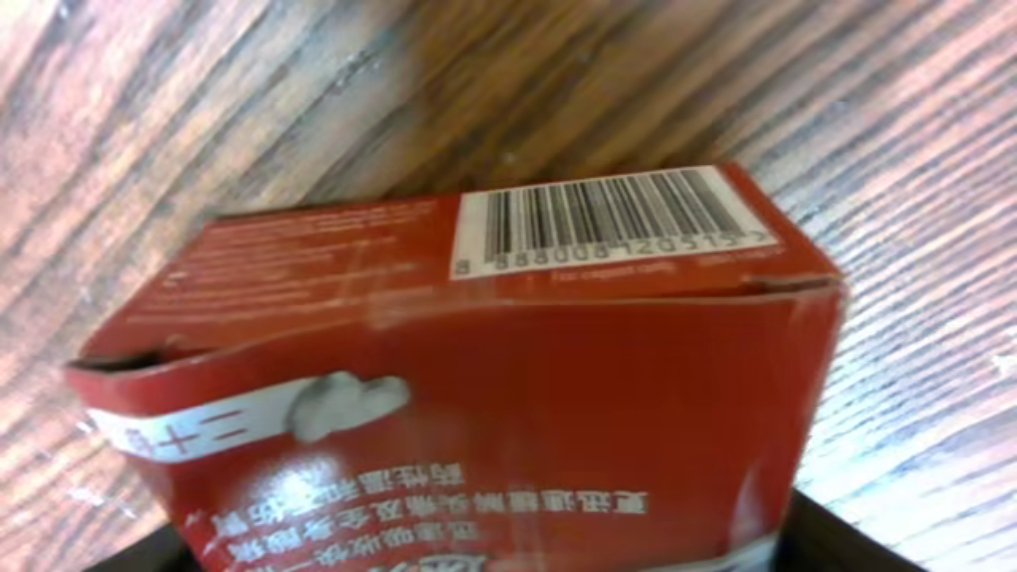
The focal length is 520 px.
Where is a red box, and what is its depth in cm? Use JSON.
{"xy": [479, 380], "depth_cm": 4.7}
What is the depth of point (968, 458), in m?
0.10
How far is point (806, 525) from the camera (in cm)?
6.2
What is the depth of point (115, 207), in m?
0.07
